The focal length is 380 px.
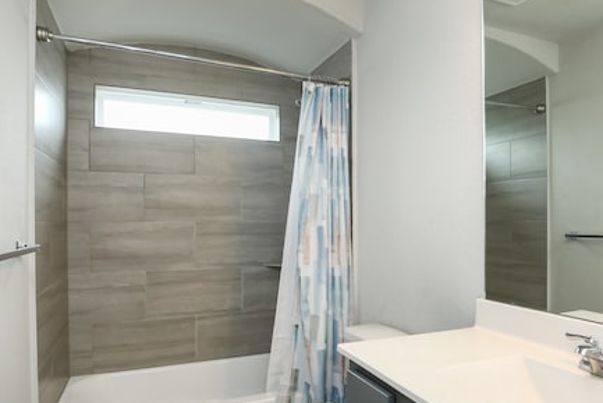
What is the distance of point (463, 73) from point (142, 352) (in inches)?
93.4

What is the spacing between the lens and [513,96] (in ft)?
4.31

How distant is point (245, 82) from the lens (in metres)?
2.75

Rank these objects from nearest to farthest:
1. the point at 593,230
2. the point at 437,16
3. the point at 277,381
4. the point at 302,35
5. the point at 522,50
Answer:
1. the point at 593,230
2. the point at 522,50
3. the point at 437,16
4. the point at 277,381
5. the point at 302,35

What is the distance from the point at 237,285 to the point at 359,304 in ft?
3.11

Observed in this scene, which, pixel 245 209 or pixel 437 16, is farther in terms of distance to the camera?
pixel 245 209

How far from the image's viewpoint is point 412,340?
1.16 meters

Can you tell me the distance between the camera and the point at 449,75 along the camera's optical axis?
1.55 meters

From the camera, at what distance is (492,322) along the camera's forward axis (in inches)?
50.1

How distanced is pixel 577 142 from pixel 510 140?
22cm

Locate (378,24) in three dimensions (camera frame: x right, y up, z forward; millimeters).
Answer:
(401, 905, 2031)

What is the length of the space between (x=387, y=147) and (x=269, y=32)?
1.07 m

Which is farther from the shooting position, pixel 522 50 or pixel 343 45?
pixel 343 45

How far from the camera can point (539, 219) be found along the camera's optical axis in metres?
1.21

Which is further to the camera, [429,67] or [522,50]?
[429,67]

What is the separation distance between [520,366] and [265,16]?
2067 mm

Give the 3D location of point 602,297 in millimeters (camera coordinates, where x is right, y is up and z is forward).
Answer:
(830, -266, 1008)

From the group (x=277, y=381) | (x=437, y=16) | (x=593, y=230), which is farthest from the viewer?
(x=277, y=381)

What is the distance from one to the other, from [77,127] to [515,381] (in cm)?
254

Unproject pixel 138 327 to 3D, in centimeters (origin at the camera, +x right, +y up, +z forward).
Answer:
(-103, -80, 242)

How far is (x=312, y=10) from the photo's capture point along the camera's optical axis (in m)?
2.10

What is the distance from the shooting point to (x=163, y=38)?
252 cm

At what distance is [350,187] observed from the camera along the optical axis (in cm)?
220
